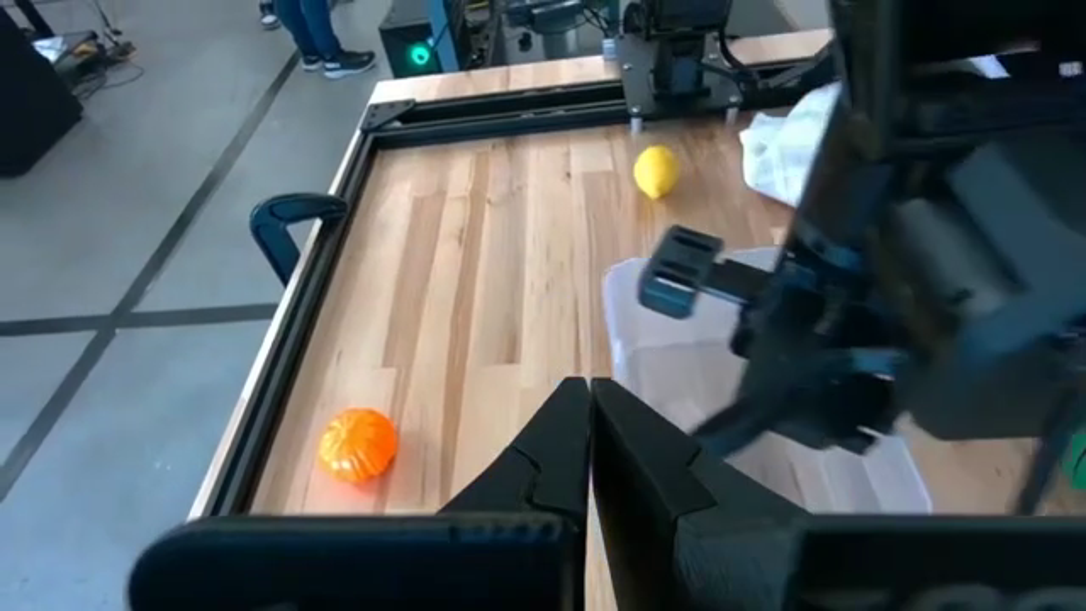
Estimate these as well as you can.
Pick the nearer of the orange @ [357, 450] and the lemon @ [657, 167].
orange
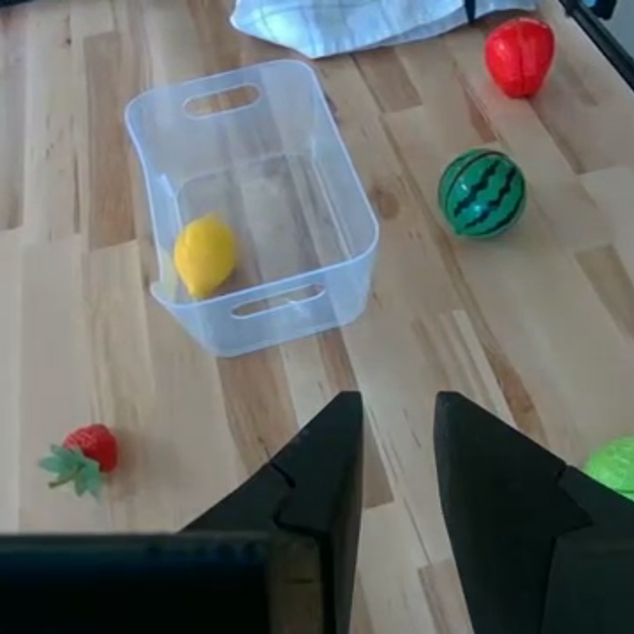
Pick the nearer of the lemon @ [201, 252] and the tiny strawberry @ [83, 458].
tiny strawberry
